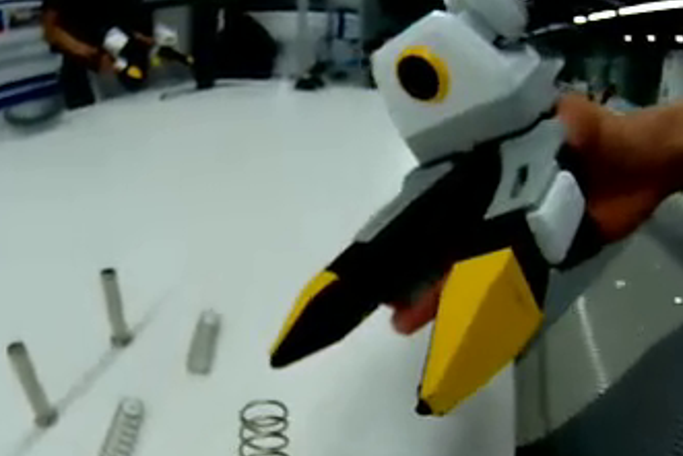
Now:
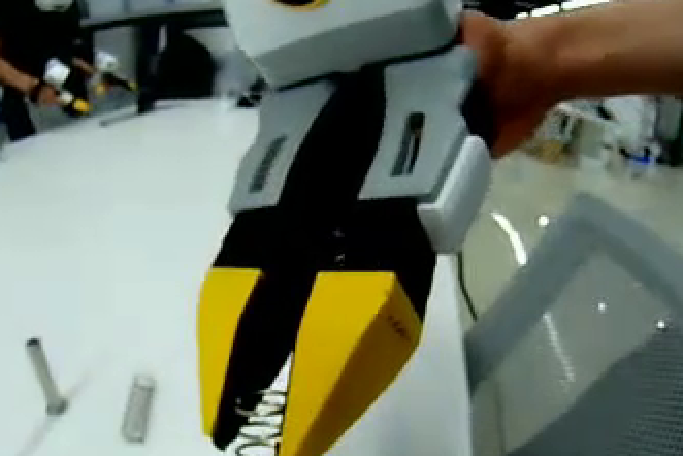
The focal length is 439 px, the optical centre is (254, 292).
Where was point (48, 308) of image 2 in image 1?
[115, 254]
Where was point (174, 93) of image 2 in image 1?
[234, 73]
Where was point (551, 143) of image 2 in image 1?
hidden
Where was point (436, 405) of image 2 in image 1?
hidden
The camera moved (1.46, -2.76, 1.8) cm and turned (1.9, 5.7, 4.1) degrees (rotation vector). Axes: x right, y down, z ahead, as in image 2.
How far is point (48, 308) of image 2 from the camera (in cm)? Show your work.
In image 1: (115, 254)
Lens distortion: too large to triangulate
Estimated depth ≈ 37.8 cm
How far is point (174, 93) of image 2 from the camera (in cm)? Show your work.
In image 1: (234, 73)
Lens distortion: too large to triangulate
Estimated depth ≈ 218.0 cm
